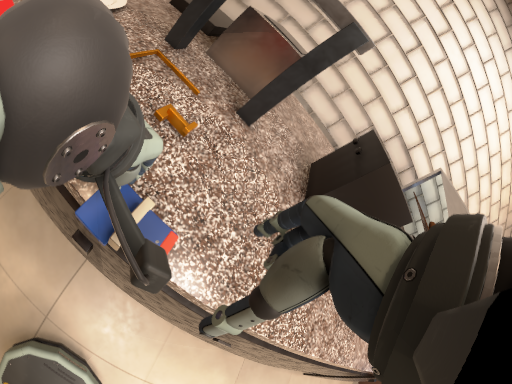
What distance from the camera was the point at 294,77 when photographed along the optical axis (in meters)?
0.459

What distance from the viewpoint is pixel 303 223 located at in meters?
0.104

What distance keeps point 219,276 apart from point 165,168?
0.691 feet

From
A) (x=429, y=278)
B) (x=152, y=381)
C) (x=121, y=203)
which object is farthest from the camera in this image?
(x=152, y=381)

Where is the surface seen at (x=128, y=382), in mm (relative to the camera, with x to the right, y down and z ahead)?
(-656, 981, 561)

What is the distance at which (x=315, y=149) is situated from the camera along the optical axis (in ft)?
3.157

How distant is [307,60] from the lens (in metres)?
0.420

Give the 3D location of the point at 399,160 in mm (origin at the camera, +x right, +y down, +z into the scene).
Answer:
(1064, -234, 1236)

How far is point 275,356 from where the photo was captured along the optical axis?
499mm

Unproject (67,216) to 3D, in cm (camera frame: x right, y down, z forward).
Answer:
(-41.9, 5.4, 31.2)

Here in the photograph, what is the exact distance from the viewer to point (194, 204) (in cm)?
35.0

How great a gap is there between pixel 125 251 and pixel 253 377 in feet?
5.415

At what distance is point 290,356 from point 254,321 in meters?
0.540

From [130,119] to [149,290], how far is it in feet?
0.290

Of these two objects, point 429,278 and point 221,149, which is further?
point 221,149

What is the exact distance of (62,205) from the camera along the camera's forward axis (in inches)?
10.96

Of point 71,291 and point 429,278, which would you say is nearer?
point 429,278

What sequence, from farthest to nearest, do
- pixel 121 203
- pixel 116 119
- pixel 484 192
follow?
pixel 484 192 → pixel 121 203 → pixel 116 119

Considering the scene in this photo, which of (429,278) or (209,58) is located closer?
(429,278)

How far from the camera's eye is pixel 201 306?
0.301 meters

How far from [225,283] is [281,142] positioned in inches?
20.80

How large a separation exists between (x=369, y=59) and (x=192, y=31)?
41.27 inches

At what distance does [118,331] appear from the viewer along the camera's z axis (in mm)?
690
